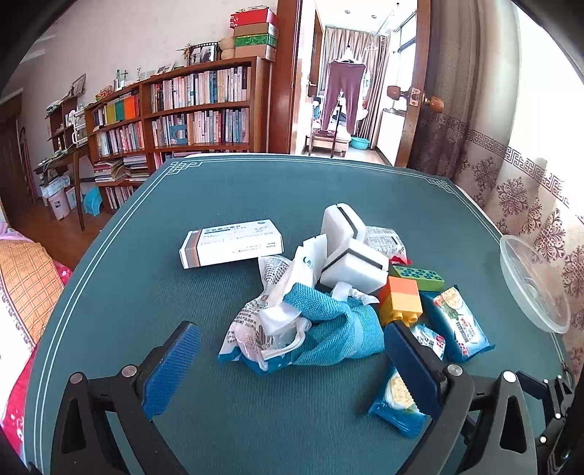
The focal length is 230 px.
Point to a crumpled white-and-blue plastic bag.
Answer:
[259,330]

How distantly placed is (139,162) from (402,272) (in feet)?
5.758

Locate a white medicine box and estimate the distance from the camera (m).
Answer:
[232, 247], 0.216 m

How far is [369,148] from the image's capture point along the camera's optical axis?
143.39 inches

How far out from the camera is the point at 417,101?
45.0 cm

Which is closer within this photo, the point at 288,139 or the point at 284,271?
the point at 284,271

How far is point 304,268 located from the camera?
7.51 inches

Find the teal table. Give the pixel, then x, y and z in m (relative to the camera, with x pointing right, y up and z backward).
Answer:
(204, 205), at (-0.138, 0.081, -0.325)

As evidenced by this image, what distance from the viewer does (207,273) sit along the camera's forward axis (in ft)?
0.758

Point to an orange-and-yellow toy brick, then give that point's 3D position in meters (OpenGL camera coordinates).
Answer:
[402,301], at (0.096, -0.040, -0.181)

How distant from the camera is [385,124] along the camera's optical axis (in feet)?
10.705

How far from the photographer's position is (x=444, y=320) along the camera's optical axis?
0.587 ft

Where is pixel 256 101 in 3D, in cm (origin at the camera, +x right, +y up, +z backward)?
(-19.4, 81.0, -96.0)

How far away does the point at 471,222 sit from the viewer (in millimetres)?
363

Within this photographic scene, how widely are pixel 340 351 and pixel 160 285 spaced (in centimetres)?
19.3

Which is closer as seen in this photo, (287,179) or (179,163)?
(287,179)

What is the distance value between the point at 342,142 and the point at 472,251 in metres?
3.111

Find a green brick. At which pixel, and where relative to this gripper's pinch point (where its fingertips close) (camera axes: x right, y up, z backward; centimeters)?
(418, 273), offset (13.9, 1.7, -9.3)

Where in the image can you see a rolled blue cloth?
[329,329]

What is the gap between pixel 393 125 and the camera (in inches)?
115.22

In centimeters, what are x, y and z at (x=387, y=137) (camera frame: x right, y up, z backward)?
(157.7, 200.9, -316.6)

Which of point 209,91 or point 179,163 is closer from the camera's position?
point 179,163

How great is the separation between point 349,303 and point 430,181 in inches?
19.44
